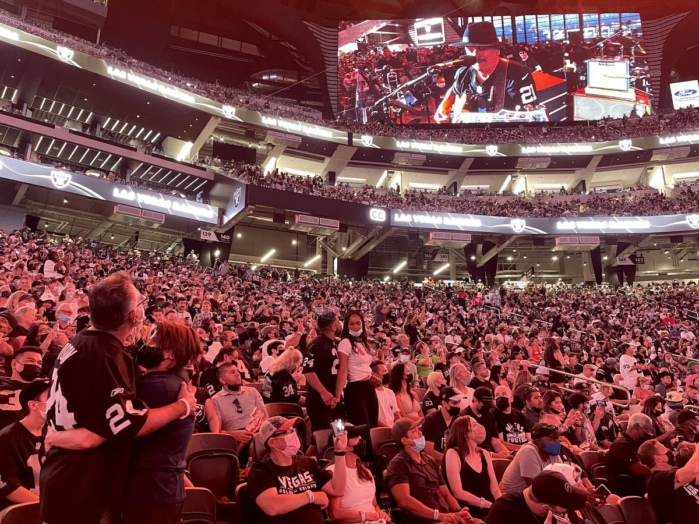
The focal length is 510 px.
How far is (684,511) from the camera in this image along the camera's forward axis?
405cm

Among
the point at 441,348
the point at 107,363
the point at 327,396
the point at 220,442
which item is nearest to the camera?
the point at 107,363

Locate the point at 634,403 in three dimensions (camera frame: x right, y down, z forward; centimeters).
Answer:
(488, 242, 869)

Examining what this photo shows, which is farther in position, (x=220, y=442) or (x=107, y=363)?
(x=220, y=442)

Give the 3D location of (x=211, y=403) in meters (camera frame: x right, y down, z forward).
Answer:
(-1.22, 1.25, 4.47)

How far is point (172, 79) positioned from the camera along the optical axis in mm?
28625

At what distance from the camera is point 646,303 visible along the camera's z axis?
950 inches

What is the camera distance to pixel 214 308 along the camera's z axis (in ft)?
42.2

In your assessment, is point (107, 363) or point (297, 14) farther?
point (297, 14)

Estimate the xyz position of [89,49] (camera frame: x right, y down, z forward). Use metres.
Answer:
(-13.11, -10.70, 25.61)

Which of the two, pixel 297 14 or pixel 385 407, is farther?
pixel 297 14

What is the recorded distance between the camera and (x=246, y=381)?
626 cm

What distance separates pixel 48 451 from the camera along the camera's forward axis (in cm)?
229

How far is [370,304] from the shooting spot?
66.0 ft

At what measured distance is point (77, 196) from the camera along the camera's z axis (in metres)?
24.7

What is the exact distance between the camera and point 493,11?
44.0 metres

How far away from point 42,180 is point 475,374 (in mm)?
21022

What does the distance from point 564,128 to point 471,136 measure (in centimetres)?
729

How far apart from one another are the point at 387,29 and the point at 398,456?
39263mm

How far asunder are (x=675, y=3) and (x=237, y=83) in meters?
35.1

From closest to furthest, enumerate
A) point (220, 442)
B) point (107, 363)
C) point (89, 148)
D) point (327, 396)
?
point (107, 363)
point (220, 442)
point (327, 396)
point (89, 148)

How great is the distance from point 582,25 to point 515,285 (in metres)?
21.1

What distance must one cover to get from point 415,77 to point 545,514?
3758cm
